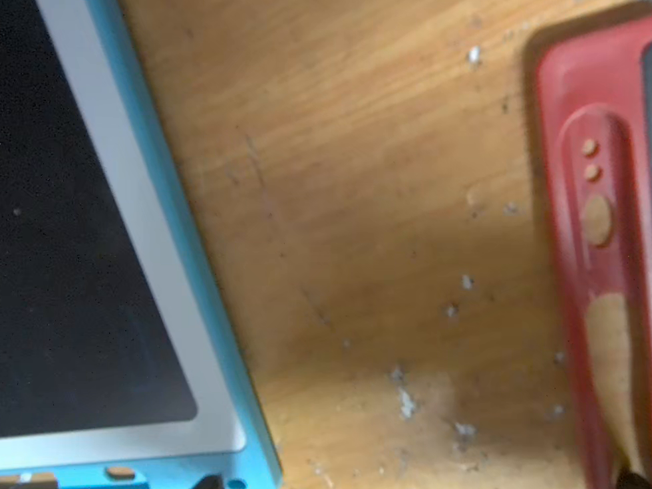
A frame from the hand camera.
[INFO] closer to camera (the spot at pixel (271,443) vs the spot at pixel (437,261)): spot at pixel (437,261)
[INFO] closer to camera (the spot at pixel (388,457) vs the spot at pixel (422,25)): spot at pixel (422,25)
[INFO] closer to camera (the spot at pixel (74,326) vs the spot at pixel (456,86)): spot at pixel (456,86)
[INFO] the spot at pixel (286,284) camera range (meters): 0.088
